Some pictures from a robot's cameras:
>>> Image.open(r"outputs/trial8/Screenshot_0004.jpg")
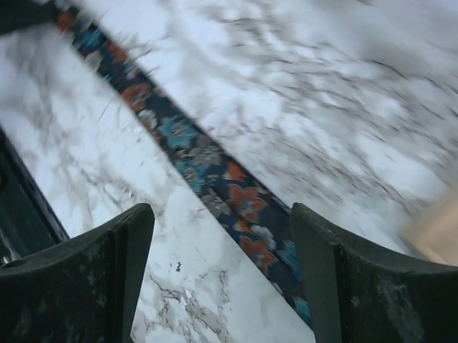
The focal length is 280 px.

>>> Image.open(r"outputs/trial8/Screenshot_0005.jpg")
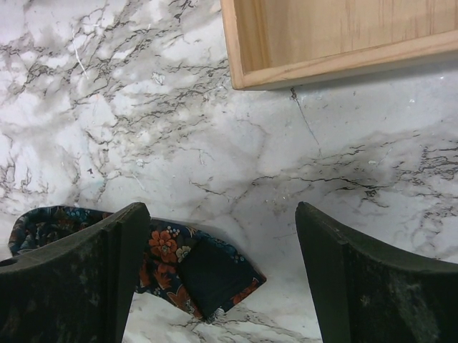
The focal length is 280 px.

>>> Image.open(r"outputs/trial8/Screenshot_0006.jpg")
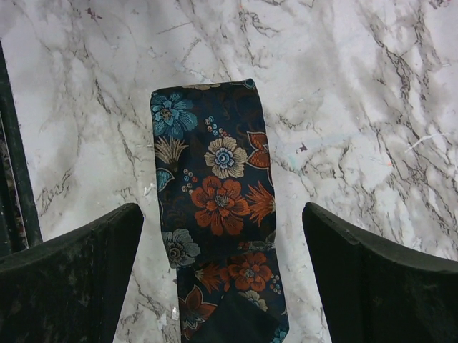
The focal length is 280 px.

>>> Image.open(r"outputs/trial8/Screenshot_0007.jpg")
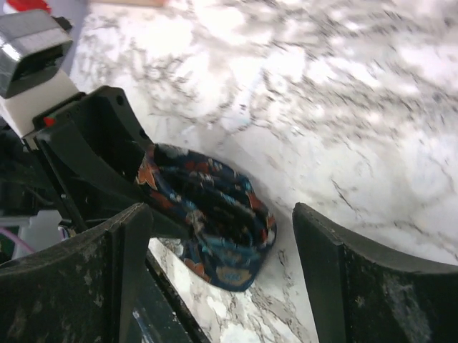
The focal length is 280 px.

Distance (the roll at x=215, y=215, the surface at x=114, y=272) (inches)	4.8
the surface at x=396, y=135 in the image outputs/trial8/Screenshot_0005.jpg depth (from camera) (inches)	5.8
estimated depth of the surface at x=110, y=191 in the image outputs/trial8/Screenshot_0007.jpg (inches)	7.6
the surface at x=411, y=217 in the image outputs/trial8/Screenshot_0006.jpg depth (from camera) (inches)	8.5
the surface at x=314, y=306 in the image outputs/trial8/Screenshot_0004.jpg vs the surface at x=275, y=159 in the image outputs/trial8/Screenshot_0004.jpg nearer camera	surface at x=314, y=306 in the image outputs/trial8/Screenshot_0004.jpg
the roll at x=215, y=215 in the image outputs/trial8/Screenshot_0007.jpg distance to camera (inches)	8.7
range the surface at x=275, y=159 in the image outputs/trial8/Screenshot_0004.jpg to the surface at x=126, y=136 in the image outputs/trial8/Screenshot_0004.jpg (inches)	6.6
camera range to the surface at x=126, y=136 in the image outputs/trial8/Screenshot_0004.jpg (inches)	12.1
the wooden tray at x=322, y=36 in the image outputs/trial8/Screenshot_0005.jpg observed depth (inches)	5.8
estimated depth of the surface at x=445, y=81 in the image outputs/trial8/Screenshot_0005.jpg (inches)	5.3
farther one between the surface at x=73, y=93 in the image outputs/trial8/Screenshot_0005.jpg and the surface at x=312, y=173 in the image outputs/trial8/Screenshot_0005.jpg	surface at x=73, y=93 in the image outputs/trial8/Screenshot_0005.jpg
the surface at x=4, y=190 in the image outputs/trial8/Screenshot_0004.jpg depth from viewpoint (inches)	14.9
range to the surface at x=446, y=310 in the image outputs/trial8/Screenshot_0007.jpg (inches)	1.8
